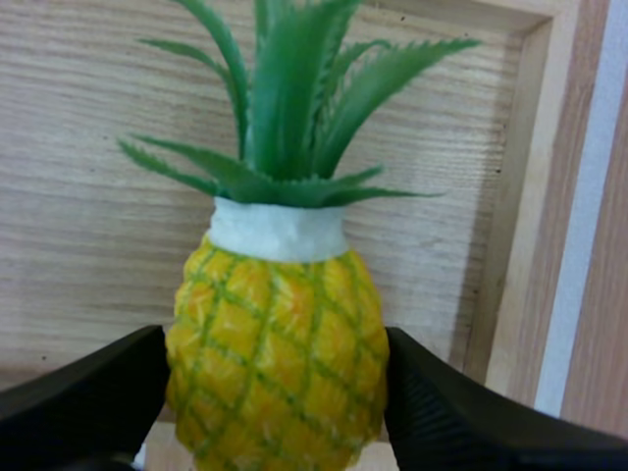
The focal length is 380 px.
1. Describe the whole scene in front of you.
My two black gripper fingers are on either side of a yellow artificial pineapple with green leaves and a white band below them. Behind it is a shallow, light wooden tray with a raised edge. To the right of the tray is a wood-grain surface with a pale grey stripe running along it.
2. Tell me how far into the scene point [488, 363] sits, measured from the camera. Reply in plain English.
Looking through the camera, point [488, 363] is about 12.8 centimetres away.
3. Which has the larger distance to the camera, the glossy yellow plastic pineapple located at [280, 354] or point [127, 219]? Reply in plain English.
Of the glossy yellow plastic pineapple located at [280, 354] and point [127, 219], the one with the larger depth is point [127, 219].
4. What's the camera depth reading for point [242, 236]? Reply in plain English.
From where the picture was taken, point [242, 236] is about 8.1 centimetres away.
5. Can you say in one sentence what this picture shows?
A toy pineapple with green leaves is between two black gripper fingers, above a light wooden tray.
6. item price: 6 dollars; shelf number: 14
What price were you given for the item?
The item's price is 6 dollars.
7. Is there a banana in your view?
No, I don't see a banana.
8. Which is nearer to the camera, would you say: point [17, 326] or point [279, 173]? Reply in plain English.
For point [17, 326] versus point [279, 173], closer to the camera is point [279, 173].
